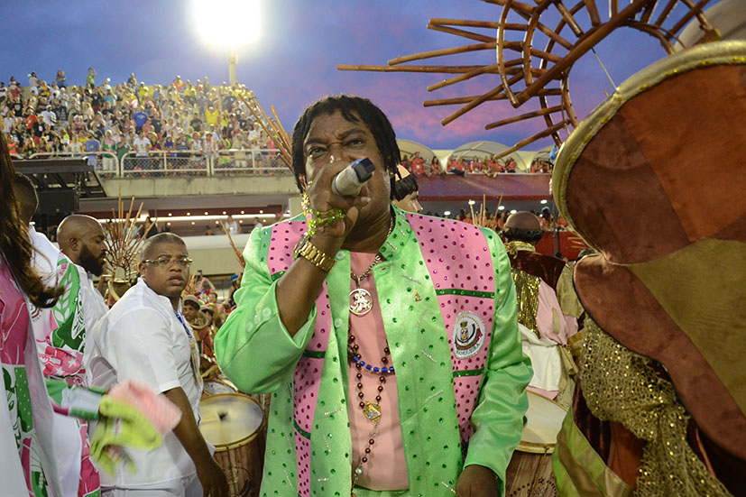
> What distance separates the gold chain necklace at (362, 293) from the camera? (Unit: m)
In camera coordinates, the gold chain necklace at (362, 293) has a depth of 1.127 metres.
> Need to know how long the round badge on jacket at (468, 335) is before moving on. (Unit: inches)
In the real world, the longest dimension of the round badge on jacket at (468, 335) is about 3.1 inches.
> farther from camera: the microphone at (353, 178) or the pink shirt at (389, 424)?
Measured from the camera, the farther of the microphone at (353, 178) and the pink shirt at (389, 424) is the pink shirt.
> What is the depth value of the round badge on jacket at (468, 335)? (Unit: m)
Seen from the camera, the round badge on jacket at (468, 335) lies at a depth of 1.124 metres.
